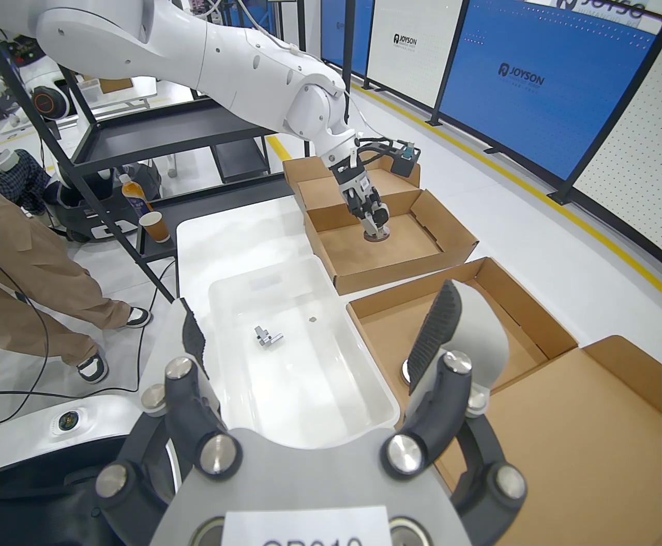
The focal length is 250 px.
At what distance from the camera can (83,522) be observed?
46.3 cm

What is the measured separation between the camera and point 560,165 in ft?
5.43

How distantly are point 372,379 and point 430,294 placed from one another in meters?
0.25

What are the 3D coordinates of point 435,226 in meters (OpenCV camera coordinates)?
(0.277, -0.099, 0.600)

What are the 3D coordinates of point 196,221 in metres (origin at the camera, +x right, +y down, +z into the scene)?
(-0.320, -0.119, 0.642)

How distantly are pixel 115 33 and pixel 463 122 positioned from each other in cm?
271.3

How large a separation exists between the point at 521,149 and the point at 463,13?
120.2 centimetres

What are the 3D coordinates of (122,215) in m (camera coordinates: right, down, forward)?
(-1.041, -0.275, 1.294)

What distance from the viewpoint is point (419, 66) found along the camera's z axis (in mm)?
2381

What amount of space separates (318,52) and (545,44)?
3.20 m

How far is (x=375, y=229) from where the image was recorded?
0.53m

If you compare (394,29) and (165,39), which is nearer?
(165,39)

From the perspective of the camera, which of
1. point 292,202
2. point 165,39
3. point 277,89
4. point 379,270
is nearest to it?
point 165,39

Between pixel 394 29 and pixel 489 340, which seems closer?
pixel 489 340

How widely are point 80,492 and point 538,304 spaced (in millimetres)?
1005

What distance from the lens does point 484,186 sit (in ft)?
5.87

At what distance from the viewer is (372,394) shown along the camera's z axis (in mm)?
361

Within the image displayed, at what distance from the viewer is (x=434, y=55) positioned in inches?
86.52

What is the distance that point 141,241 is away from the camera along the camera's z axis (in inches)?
34.78

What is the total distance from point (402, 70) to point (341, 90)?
296.5 centimetres

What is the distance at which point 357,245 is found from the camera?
589 millimetres

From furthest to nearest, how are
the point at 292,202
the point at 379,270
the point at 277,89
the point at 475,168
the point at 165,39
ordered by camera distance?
the point at 475,168
the point at 292,202
the point at 379,270
the point at 277,89
the point at 165,39

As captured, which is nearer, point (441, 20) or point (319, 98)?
point (319, 98)
